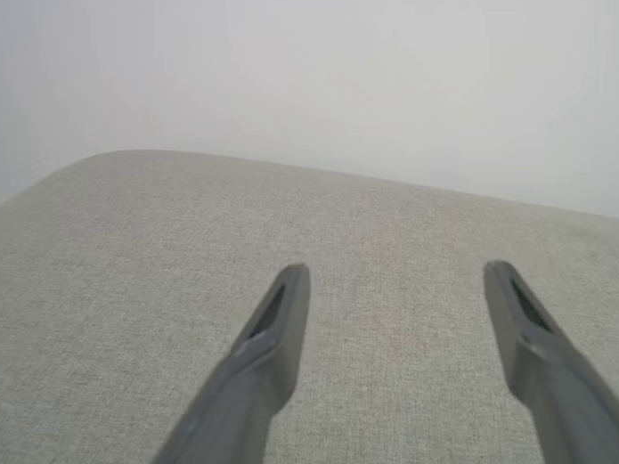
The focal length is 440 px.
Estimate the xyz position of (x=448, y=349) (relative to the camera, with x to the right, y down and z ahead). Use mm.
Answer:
(91, 78, 284)

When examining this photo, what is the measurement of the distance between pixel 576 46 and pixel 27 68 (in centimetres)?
81.3

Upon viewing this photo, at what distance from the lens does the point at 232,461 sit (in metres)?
0.07

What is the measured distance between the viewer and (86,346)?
28.7cm

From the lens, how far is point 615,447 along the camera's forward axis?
55mm

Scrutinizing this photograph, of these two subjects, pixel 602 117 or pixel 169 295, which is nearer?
pixel 169 295

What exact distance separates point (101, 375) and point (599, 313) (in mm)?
342

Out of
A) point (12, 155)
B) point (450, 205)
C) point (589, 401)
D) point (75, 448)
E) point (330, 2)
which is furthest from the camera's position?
point (12, 155)

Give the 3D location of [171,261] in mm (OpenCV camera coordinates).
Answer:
(-101, 21, 359)

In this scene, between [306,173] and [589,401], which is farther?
[306,173]

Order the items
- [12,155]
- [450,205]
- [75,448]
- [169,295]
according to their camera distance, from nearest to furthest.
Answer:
[75,448]
[169,295]
[450,205]
[12,155]

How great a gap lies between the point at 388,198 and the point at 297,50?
0.30 meters

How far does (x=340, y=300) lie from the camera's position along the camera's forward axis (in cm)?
32.2

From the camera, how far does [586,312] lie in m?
0.32

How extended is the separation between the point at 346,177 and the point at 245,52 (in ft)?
0.90

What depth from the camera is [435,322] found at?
30.3 centimetres

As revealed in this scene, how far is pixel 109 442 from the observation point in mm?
238

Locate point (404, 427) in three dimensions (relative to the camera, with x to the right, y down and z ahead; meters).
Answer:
(0.052, 0.107, 0.242)

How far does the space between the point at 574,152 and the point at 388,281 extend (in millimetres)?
512

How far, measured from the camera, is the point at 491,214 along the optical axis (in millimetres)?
454

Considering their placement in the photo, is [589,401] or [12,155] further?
[12,155]

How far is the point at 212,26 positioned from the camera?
64.7 cm

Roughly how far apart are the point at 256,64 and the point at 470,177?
0.38m
